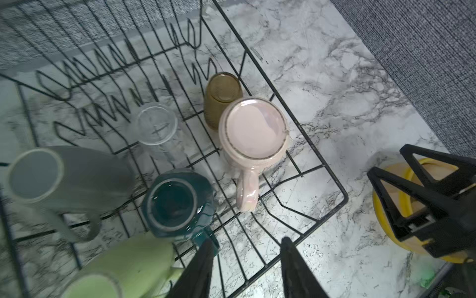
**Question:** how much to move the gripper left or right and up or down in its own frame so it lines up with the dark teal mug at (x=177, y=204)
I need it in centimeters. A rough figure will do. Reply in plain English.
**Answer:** The in-plane displacement from the gripper axis to the dark teal mug at (x=177, y=204) amounts to 7 centimeters to the left and 3 centimeters down.

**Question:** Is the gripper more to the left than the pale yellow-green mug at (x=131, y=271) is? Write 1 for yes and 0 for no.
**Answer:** 0

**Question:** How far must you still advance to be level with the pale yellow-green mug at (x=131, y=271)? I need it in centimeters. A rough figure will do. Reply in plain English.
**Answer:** The along-axis distance from the fingertips to the pale yellow-green mug at (x=131, y=271) works out to 4 centimeters.

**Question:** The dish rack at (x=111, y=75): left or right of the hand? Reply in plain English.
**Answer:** Relative to my fingers, the dish rack at (x=111, y=75) is on my left.

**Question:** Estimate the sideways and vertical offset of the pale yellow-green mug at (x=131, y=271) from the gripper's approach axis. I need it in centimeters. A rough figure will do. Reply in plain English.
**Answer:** To line the gripper up with the pale yellow-green mug at (x=131, y=271) in its own frame, it should move 11 centimeters to the left and 9 centimeters down.

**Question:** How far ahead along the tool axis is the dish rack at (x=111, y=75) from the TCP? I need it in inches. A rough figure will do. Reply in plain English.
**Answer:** The fingertips would draw level with the dish rack at (x=111, y=75) after a forward move of 12 inches.

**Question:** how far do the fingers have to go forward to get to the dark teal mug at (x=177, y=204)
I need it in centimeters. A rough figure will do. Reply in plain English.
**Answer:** In the gripper's forward direction, the gap from the tips to the dark teal mug at (x=177, y=204) measures 6 centimeters.

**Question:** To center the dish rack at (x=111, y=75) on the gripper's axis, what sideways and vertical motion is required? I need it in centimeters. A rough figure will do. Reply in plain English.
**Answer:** In the gripper's own frame, pointing the fingers straight at the dish rack at (x=111, y=75) calls for a shift of 26 centimeters to the left and 7 centimeters up.

